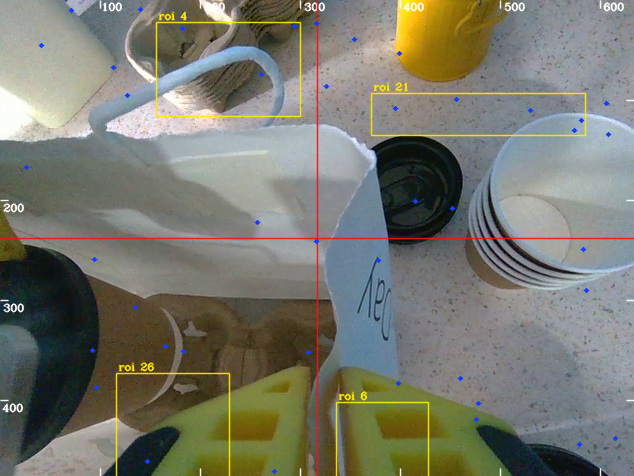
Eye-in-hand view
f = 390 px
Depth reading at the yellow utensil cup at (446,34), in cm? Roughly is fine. 32 centimeters.
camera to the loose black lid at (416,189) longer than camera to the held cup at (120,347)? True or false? True.
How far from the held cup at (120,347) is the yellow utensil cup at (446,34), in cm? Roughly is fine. 33 centimeters.
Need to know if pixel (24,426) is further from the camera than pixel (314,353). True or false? False.
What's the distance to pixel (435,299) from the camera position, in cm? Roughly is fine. 33 centimeters.
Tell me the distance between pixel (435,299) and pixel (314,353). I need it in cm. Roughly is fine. 11 centimeters.
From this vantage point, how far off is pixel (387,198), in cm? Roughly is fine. 33 centimeters.
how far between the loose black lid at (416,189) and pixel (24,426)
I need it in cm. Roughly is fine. 29 centimeters.
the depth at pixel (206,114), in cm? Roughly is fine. 42 centimeters.
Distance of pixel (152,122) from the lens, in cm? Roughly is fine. 43 centimeters.
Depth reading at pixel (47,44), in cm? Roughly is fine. 39 centimeters.
